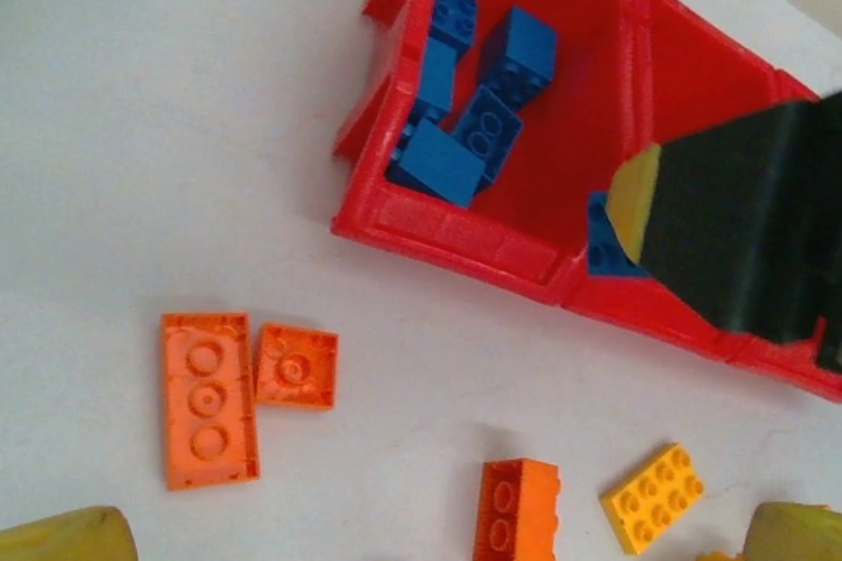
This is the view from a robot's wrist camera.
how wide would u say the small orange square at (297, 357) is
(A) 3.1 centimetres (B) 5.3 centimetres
A
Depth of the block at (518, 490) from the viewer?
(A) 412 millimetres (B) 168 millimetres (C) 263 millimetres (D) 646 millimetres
C
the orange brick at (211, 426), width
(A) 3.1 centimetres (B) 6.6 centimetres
A
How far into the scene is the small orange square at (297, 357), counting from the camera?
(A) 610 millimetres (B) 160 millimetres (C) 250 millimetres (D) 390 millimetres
C
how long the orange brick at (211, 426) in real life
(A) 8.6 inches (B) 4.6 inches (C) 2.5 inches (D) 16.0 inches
C
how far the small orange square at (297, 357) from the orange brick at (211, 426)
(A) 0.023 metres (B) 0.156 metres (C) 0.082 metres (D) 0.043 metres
D
